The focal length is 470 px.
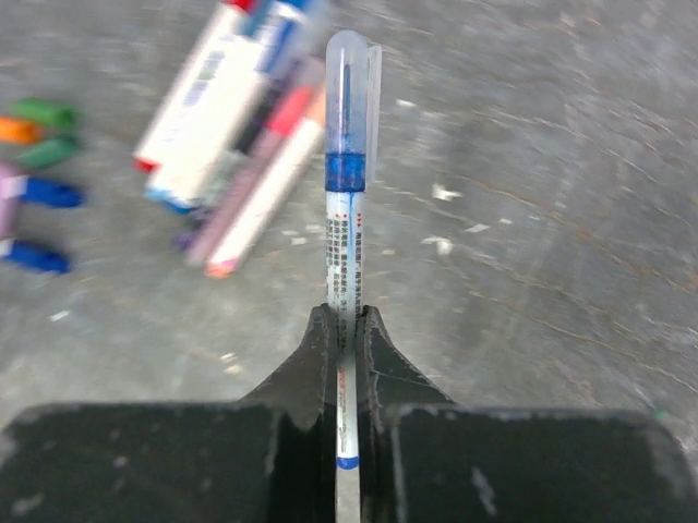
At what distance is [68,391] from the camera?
0.277m

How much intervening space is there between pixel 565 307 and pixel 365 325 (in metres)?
0.133

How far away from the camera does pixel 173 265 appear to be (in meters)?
0.254

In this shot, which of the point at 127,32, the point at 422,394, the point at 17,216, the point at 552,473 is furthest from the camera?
the point at 17,216

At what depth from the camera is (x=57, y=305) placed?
10.71 inches

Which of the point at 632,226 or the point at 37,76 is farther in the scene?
the point at 37,76

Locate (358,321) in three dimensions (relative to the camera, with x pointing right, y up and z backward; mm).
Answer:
(3, -16, -128)

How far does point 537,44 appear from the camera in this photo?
20.8cm

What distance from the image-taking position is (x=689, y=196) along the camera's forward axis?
201 millimetres

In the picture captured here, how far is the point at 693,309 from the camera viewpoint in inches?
8.09

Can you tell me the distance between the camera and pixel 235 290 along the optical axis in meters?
0.249

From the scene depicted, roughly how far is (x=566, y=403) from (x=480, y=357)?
45 mm

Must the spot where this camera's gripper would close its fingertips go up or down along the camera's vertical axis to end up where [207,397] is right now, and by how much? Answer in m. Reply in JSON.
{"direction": "down", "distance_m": 0.057}

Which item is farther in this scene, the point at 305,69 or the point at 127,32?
the point at 127,32

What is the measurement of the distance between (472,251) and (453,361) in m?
0.055

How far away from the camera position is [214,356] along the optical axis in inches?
10.05

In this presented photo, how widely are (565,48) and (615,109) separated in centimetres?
3.5

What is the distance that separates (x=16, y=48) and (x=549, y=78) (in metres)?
0.280

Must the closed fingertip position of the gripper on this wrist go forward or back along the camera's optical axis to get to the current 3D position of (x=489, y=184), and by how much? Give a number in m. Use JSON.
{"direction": "forward", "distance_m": 0.068}

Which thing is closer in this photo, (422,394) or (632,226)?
(422,394)

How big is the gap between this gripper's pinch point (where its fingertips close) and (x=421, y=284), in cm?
8.7

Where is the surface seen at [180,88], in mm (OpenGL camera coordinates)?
(-83, 85, -234)

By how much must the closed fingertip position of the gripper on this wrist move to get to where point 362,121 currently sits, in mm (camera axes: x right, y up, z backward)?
(3, 56, 20)

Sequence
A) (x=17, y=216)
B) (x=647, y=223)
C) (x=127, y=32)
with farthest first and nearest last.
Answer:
(x=17, y=216) → (x=127, y=32) → (x=647, y=223)

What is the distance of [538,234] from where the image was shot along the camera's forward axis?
0.707 feet

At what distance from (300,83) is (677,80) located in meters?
0.165

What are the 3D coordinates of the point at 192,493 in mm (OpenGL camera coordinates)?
(-10, -15, -31)
